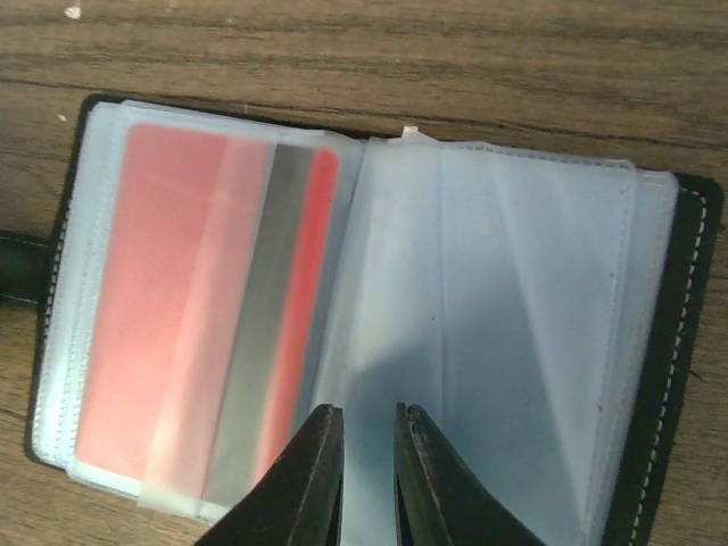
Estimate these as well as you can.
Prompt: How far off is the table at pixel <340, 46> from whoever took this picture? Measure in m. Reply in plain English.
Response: The table at pixel <340, 46> has a depth from the camera of 0.110 metres.

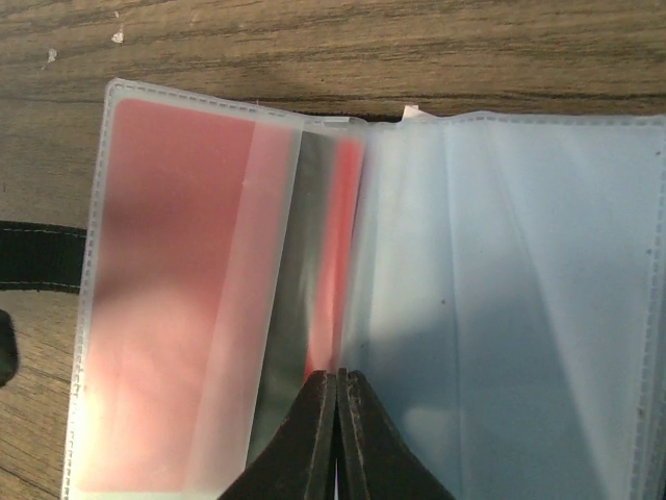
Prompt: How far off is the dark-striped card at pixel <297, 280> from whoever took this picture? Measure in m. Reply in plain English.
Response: The dark-striped card at pixel <297, 280> has a depth from the camera of 0.103 metres.

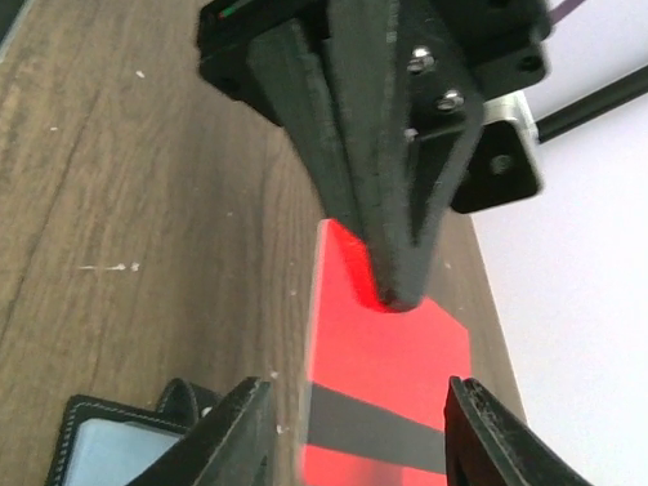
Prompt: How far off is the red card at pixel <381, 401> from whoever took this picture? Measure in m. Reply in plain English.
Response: The red card at pixel <381, 401> has a depth from the camera of 0.114 metres.

